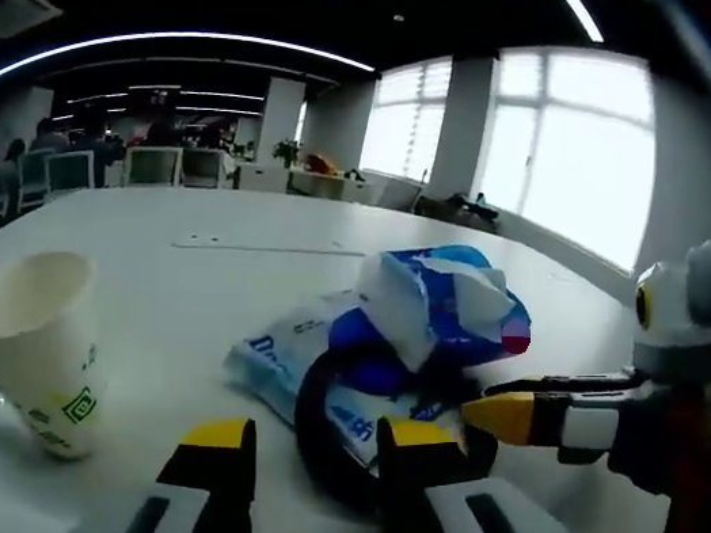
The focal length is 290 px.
Relative to the camera, point column 546, row 387 sits at a depth of 0.15 m.
Relative to the camera, point column 236, row 358 sits at a depth of 0.15 m.
In the real scene, point column 291, row 125 and point column 457, row 76 are separated by 3.56 m, point to point.
The distance from the camera to point column 556, row 216 is 1.94 m.
The distance between the lens and point column 273, row 403 is 0.14 m.
